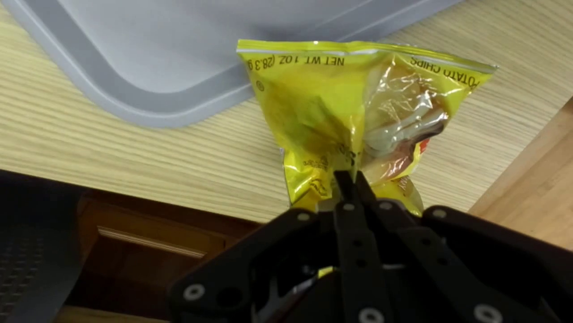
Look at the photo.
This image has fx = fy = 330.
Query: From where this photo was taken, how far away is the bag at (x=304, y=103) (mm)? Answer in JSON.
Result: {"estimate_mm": 161}
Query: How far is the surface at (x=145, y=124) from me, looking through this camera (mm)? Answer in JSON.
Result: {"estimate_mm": 246}
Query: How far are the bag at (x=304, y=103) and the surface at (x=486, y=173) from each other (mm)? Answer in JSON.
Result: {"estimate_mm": 244}
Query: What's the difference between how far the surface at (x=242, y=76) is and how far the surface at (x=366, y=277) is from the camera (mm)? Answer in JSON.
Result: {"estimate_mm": 148}
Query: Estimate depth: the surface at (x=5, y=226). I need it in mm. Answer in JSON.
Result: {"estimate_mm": 514}
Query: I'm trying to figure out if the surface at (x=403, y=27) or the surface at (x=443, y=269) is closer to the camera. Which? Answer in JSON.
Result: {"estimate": "surface at (x=443, y=269)"}
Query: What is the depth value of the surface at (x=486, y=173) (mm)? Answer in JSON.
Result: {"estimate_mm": 318}
